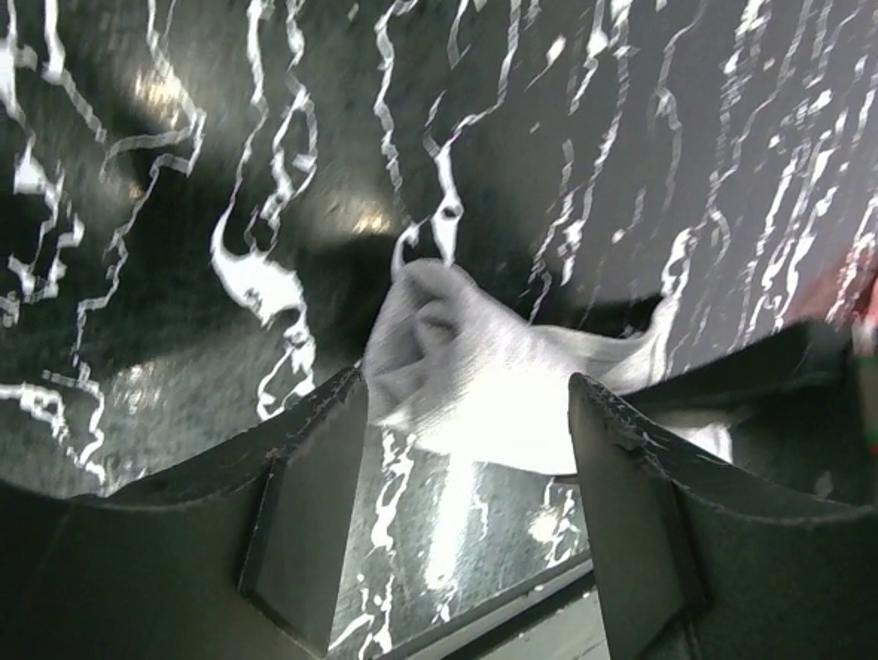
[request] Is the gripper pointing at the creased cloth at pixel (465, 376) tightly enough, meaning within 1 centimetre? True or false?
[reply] false
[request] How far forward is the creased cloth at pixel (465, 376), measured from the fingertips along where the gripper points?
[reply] 2.1 centimetres
